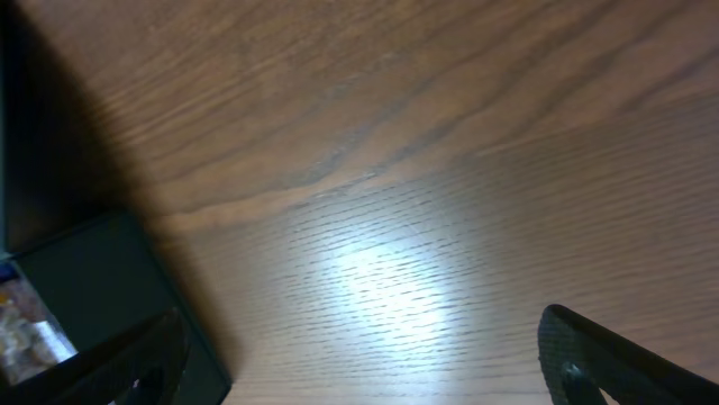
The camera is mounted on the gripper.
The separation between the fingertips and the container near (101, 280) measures 227 millimeters.
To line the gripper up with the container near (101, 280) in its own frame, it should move 172 millimeters to the left and 78 millimeters down.
